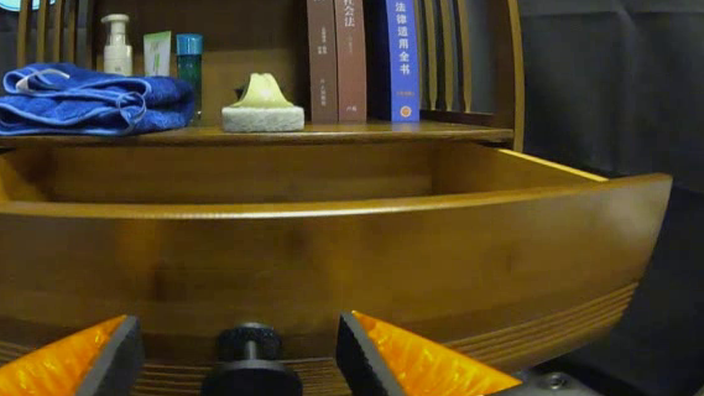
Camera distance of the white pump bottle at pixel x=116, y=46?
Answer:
465 millimetres.
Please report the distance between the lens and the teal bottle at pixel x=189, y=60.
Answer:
500 millimetres.
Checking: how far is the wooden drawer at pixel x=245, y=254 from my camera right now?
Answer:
139 millimetres.
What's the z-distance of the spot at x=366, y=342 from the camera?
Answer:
126 millimetres.
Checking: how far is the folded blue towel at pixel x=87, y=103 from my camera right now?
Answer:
283 millimetres.
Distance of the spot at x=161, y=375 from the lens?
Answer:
144 millimetres.
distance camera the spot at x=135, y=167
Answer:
425 millimetres.
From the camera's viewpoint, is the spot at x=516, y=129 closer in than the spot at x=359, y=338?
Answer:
No.
